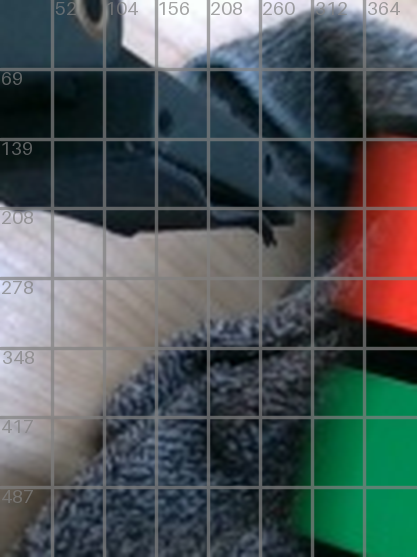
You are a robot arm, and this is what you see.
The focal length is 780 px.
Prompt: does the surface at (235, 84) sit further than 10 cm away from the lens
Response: yes

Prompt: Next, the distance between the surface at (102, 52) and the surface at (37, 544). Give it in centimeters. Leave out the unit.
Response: 10.8

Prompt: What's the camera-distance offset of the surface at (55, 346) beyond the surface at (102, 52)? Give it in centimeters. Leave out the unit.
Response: 9.6

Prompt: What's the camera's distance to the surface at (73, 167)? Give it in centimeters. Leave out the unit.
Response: 7.9

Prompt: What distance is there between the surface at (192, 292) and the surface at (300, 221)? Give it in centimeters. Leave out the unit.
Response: 4.6

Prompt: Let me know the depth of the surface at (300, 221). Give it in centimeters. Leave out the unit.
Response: 22.5

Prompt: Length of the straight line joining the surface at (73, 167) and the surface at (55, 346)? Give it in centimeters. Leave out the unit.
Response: 9.8

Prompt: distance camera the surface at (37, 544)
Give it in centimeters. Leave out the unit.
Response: 15.1

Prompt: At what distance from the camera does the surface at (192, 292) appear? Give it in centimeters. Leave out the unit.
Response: 19.6

